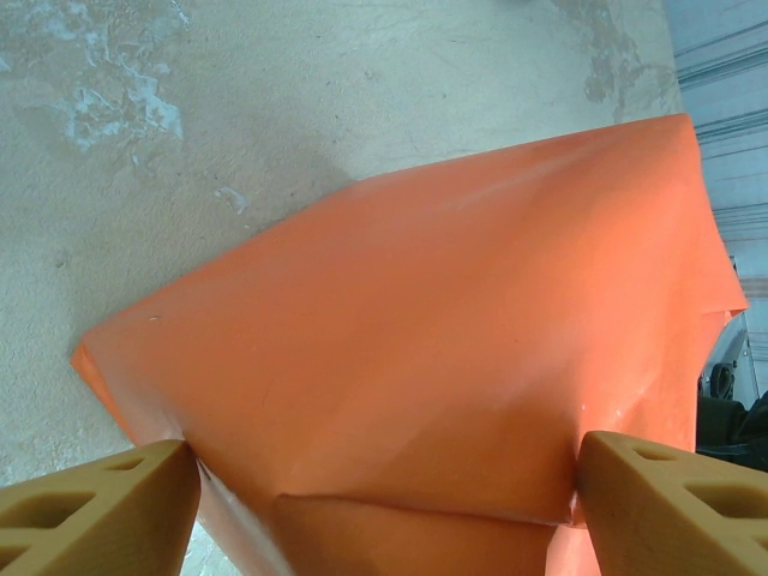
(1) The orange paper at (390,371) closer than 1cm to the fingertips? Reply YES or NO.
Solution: NO
